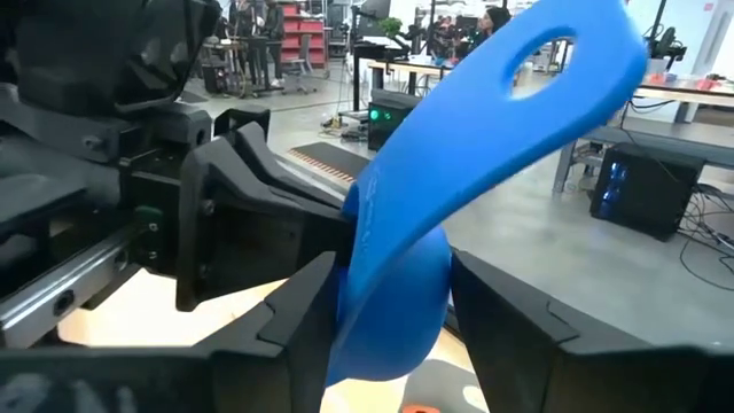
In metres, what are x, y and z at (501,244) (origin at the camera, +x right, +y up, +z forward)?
(0.842, -0.235, 2.264)

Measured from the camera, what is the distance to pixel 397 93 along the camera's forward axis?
3691mm

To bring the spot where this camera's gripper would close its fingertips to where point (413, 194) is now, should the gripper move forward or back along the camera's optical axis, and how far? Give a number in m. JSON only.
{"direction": "back", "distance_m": 0.027}

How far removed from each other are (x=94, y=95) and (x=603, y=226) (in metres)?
2.931

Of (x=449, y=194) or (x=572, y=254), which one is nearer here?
(x=449, y=194)

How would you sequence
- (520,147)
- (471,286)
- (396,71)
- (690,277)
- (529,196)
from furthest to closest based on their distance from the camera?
(396,71) > (529,196) > (690,277) > (471,286) > (520,147)

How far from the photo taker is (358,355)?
10.4 centimetres

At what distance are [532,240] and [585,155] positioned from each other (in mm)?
1170

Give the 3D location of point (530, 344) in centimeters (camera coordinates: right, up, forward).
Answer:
(3.0, -2.5, 6.7)

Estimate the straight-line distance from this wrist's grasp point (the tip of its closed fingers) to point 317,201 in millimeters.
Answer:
59

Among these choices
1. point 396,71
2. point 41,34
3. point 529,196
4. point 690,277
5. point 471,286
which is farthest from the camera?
point 396,71

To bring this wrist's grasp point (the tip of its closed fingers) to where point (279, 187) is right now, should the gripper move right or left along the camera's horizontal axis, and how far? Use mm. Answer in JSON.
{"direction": "left", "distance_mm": 46}

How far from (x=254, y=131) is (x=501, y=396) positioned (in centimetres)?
15.1

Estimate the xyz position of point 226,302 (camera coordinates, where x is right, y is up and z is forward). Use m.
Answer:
(-0.181, -0.125, 0.481)

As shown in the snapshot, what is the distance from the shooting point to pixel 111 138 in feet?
0.448

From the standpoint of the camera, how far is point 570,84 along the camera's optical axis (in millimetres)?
59

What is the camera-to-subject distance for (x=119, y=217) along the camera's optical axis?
14.1 centimetres

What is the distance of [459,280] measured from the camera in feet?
0.329

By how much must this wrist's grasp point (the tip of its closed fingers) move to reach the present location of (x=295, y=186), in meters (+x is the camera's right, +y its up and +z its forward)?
(-0.040, 0.027, 0.047)

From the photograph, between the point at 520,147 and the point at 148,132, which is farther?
the point at 148,132

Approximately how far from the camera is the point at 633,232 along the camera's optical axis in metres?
2.437

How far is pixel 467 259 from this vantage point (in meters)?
0.099

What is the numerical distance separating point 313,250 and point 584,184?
136.06 inches

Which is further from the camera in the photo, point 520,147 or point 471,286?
point 471,286

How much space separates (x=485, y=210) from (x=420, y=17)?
209.7 centimetres

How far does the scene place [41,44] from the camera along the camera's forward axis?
13.4 centimetres

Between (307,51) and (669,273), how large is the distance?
15.885ft
